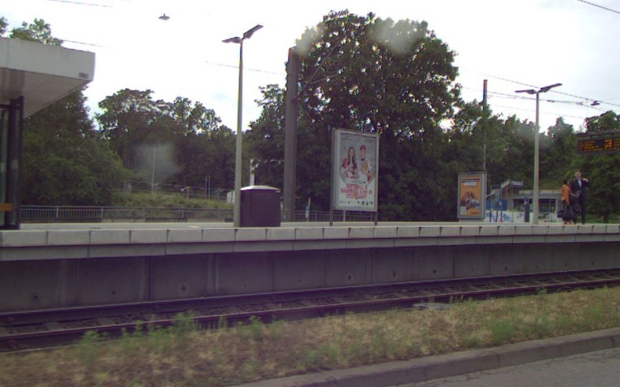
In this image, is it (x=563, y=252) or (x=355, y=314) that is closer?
(x=355, y=314)

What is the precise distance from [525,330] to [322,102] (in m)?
43.0

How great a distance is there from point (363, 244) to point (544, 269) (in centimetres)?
418

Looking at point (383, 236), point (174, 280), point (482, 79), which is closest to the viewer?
point (174, 280)

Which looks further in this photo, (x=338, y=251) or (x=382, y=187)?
(x=382, y=187)

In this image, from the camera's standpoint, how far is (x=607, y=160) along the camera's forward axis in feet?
211

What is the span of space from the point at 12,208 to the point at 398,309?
253 inches

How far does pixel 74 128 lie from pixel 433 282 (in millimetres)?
45970

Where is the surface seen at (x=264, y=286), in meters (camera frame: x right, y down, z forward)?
(-0.83, 1.60, 11.12)

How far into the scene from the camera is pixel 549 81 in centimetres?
1971

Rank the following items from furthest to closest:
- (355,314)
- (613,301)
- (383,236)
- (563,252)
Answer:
1. (563,252)
2. (383,236)
3. (613,301)
4. (355,314)

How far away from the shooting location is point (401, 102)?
40467 millimetres

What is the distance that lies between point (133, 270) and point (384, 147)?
3663 centimetres

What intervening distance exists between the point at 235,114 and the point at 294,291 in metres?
4.90

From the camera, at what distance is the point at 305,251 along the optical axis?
1178 cm

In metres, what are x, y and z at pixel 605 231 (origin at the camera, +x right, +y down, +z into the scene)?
(7.53, 0.95, 16.76)

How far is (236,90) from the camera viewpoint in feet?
44.1

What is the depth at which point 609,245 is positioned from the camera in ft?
59.1

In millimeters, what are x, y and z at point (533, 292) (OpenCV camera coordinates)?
(3241, 1403, 9437)

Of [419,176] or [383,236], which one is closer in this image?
[383,236]

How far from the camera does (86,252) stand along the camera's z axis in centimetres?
864

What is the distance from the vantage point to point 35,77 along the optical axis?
361 inches

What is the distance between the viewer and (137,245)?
29.7ft
